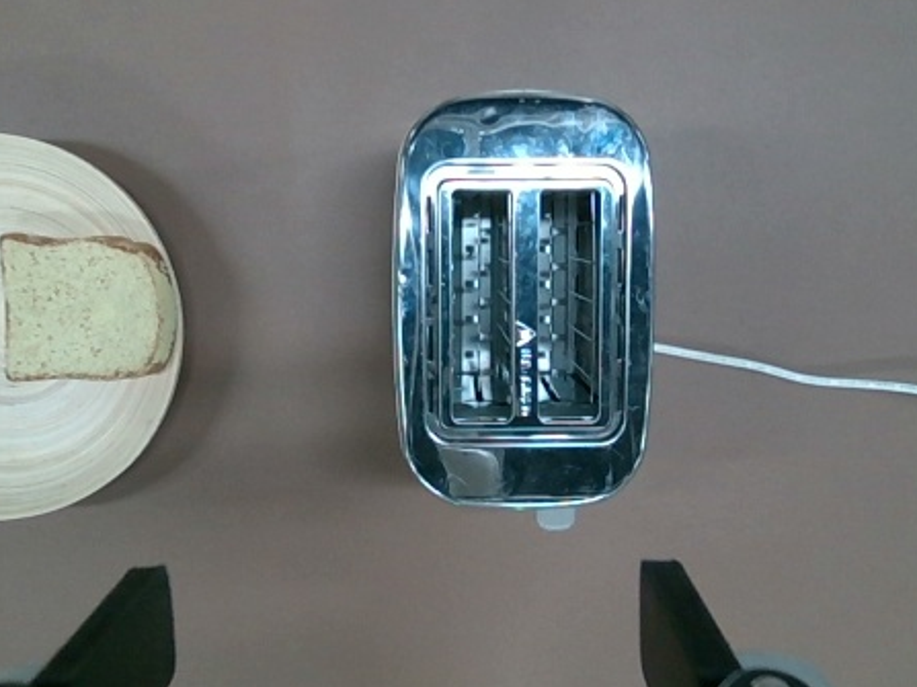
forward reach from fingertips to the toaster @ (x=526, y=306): 31.5 cm
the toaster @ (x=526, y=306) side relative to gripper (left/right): right
